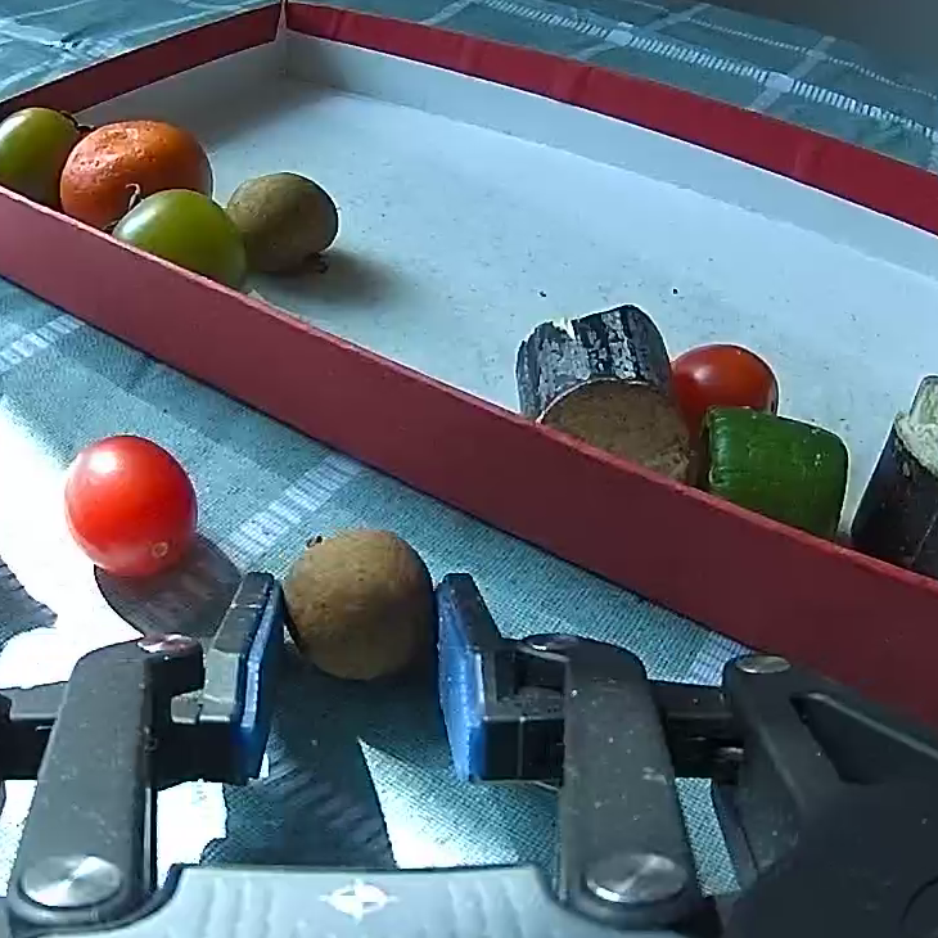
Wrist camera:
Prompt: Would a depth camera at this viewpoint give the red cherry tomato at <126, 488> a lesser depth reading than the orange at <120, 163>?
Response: yes

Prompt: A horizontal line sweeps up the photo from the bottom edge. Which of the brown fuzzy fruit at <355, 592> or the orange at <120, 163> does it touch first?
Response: the brown fuzzy fruit

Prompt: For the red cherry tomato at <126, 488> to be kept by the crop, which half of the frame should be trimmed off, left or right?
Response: right

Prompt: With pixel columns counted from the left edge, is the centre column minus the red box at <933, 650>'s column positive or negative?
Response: negative

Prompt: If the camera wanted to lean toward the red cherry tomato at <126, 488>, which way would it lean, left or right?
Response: left

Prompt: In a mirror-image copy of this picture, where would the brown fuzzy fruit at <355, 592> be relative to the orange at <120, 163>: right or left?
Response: left

